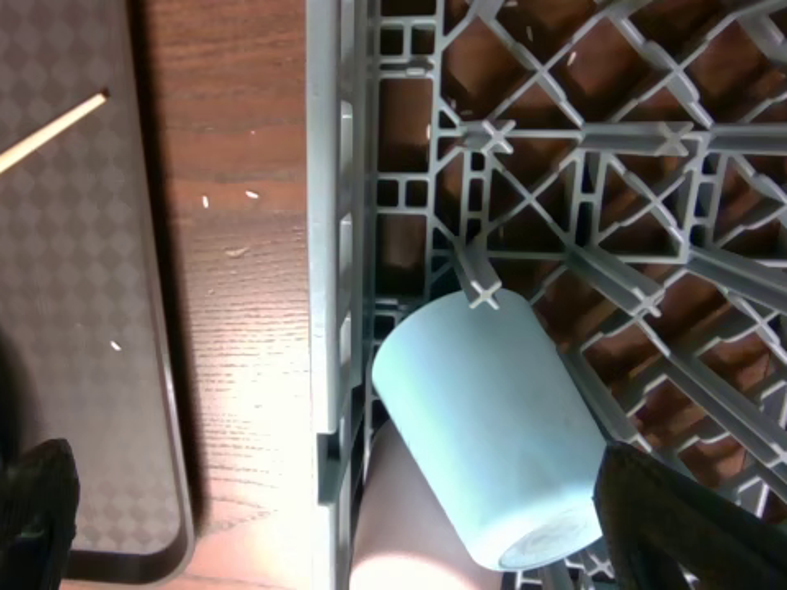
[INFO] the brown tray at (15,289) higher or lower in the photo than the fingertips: Higher.
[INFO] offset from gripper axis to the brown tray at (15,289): Left by 7.6 inches; down by 2.2 inches.
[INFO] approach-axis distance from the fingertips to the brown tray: 8.1 inches.
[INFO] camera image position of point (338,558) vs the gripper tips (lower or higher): Lower.
